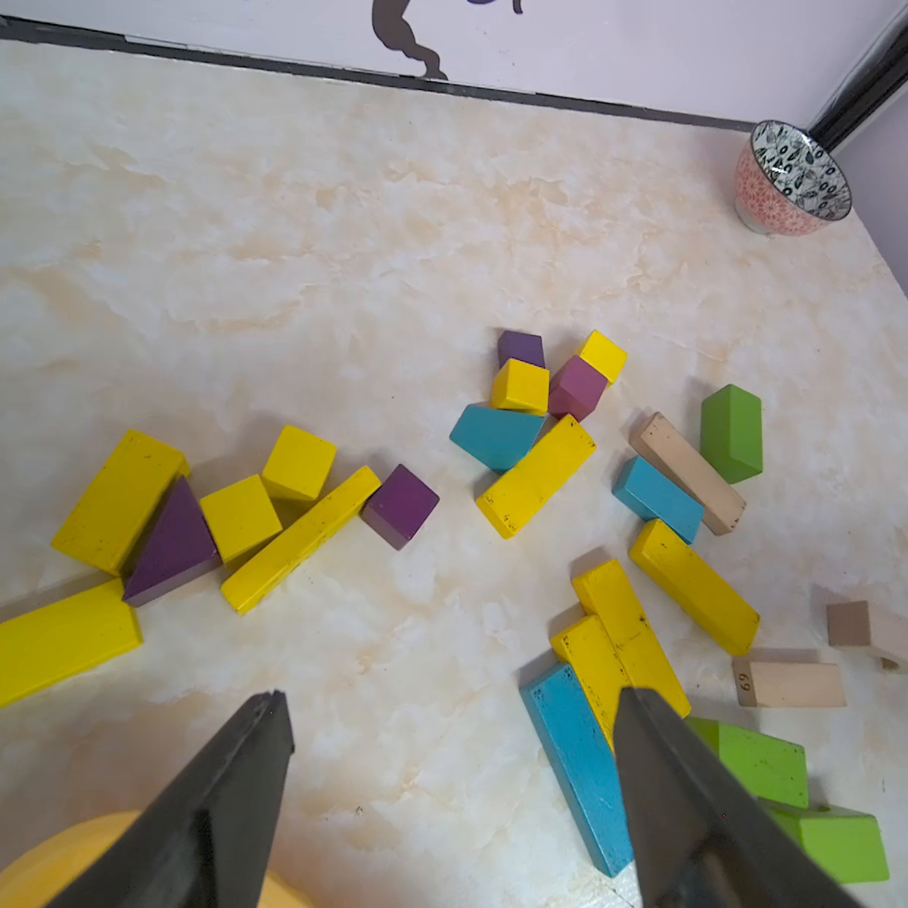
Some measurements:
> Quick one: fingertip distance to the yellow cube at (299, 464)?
18.8 cm
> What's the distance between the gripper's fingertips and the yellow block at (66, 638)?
20.8 cm
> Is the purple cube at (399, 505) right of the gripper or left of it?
Left
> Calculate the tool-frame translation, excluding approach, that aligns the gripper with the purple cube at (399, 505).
Left: 2.6 cm and down: 6.7 cm
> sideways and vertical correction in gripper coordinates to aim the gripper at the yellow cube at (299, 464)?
Left: 7.7 cm and down: 4.4 cm
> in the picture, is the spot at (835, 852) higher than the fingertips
No
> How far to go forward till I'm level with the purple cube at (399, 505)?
16.6 cm
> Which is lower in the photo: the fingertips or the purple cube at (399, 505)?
The fingertips
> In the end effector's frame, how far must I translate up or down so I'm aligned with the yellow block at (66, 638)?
Down: 8.4 cm
